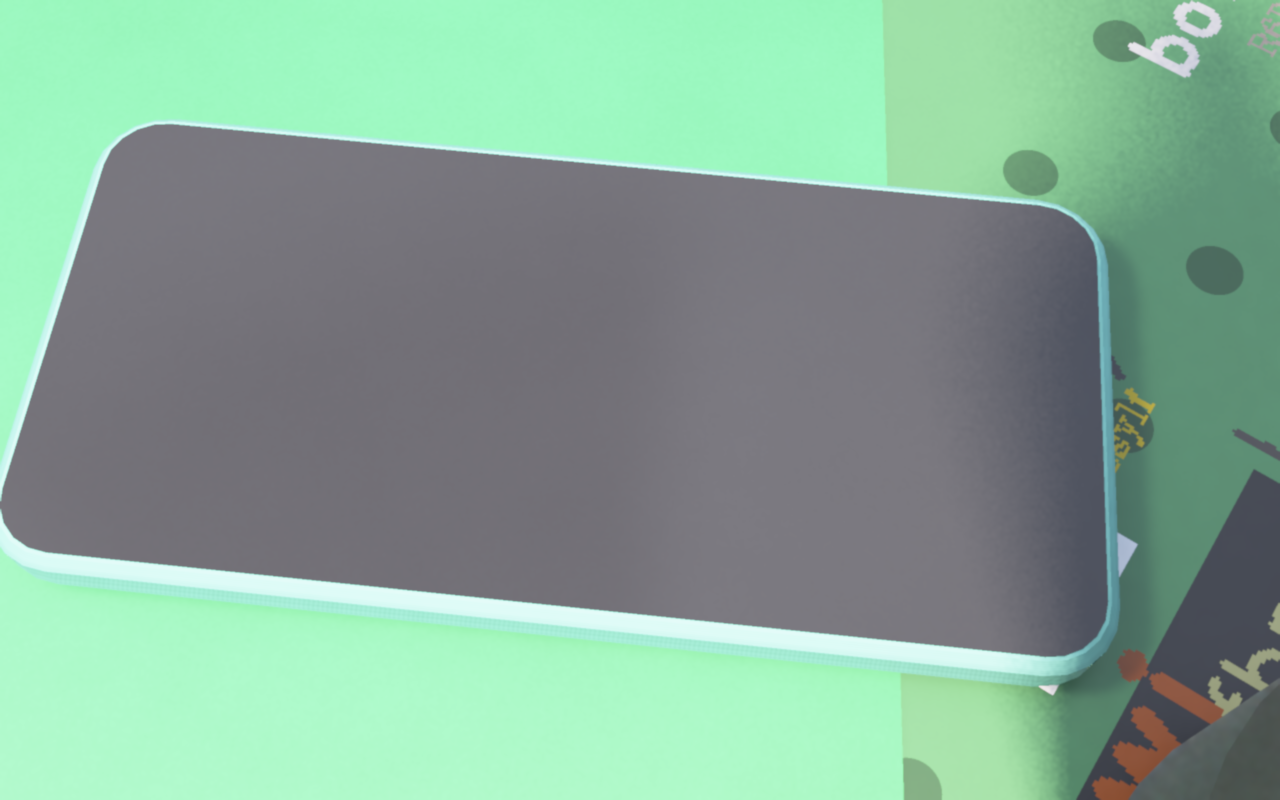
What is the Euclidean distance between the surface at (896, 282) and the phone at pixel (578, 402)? It comes to 4.8 centimeters.
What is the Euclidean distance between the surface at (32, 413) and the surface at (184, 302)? It comes to 2.5 centimeters.
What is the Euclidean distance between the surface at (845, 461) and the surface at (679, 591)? It comes to 2.9 centimeters.
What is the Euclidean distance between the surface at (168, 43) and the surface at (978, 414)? It comes to 13.9 centimeters.
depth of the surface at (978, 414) Roughly 20.2 centimeters from the viewpoint.
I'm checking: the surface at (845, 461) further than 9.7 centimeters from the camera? yes
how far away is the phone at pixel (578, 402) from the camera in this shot It's about 20.3 centimeters away.
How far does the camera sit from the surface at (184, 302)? The camera is 20.9 centimeters from the surface at (184, 302).
